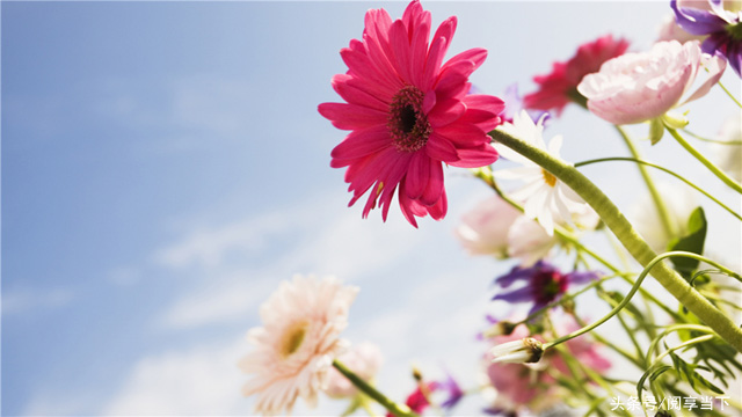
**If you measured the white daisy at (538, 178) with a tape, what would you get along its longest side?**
Roughly 2.2 in.

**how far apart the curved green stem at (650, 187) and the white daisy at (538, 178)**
About 5.4 in.

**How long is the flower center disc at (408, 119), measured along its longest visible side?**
1.0 in, roughly.

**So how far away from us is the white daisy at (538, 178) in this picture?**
The depth is 15.4 in.

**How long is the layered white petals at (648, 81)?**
Approximately 2.2 in.

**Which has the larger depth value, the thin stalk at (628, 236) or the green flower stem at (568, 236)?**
The green flower stem, by depth.

